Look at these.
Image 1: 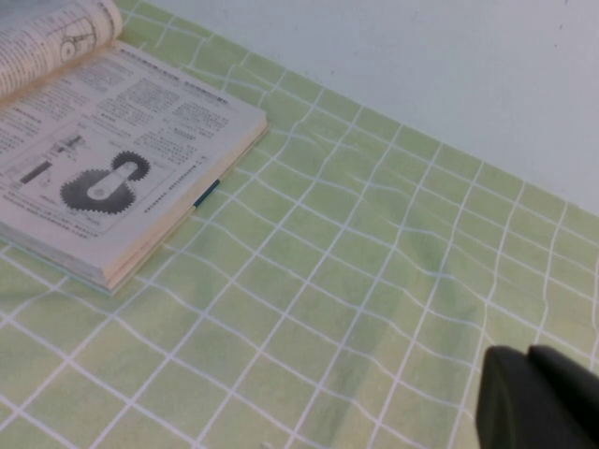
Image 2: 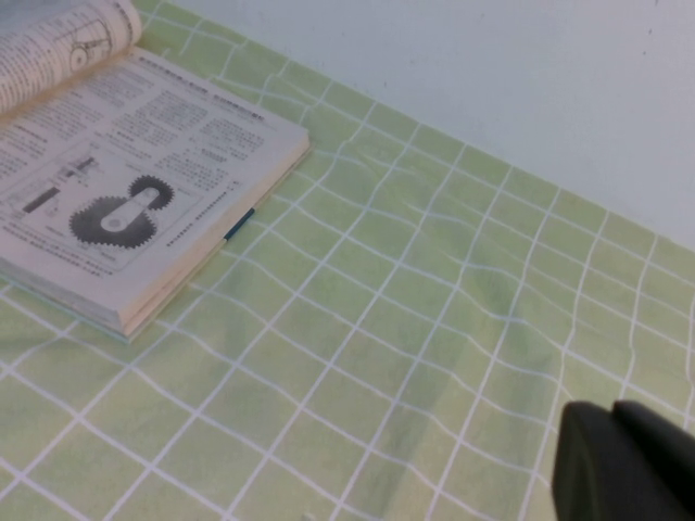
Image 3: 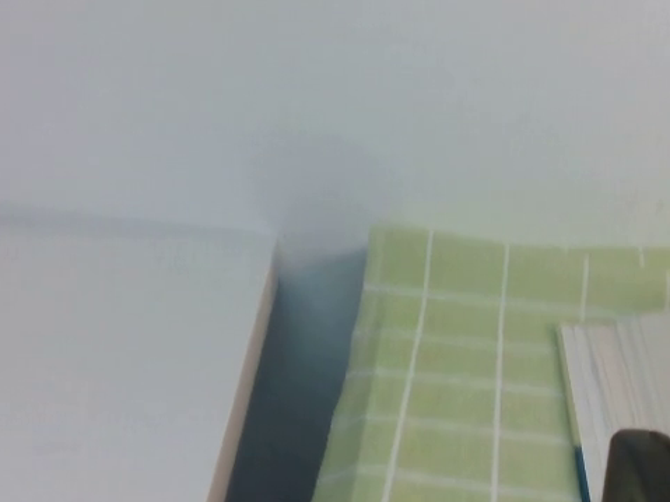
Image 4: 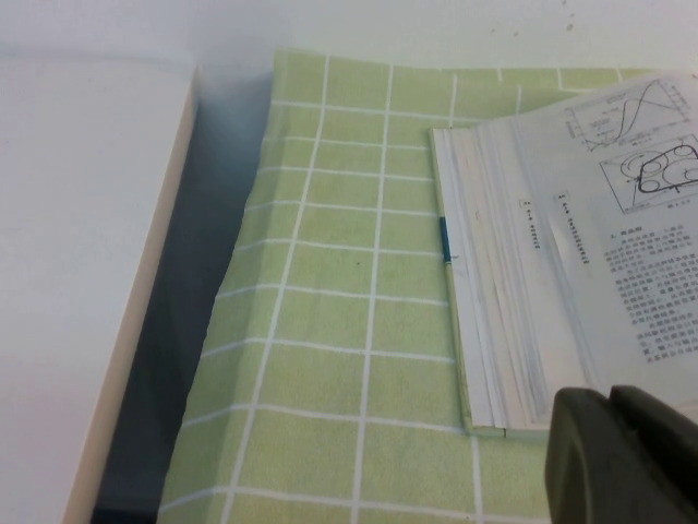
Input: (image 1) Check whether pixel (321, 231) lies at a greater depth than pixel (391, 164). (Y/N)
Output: N
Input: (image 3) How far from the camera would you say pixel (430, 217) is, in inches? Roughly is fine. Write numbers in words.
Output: Twenty-four inches
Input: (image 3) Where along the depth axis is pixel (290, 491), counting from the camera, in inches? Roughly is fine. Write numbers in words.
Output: Thirty inches
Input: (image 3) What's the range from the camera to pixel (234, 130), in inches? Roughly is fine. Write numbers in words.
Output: Twenty-four inches
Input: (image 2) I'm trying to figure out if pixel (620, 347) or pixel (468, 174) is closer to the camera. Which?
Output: Pixel (620, 347)
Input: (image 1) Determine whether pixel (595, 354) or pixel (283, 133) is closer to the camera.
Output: Pixel (595, 354)
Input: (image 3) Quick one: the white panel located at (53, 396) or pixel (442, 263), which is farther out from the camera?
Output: Pixel (442, 263)
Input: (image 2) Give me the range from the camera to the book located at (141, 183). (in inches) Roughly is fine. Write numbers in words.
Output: Nineteen inches
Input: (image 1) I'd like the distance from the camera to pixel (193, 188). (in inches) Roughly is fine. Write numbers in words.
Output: Nineteen inches
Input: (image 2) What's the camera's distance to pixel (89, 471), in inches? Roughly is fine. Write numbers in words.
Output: Thirteen inches
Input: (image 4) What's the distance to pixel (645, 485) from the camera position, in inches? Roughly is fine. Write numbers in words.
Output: Three inches
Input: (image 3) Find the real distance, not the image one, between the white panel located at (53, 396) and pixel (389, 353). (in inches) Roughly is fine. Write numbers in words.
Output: Eight inches
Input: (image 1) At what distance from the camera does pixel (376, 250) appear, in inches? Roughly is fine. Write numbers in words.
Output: Nineteen inches
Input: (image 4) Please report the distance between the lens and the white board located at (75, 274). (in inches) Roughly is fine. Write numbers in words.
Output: Fifteen inches
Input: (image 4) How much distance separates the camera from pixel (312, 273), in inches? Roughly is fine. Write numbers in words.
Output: Fourteen inches
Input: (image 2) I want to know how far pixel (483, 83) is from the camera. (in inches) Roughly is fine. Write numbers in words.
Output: Twenty-three inches
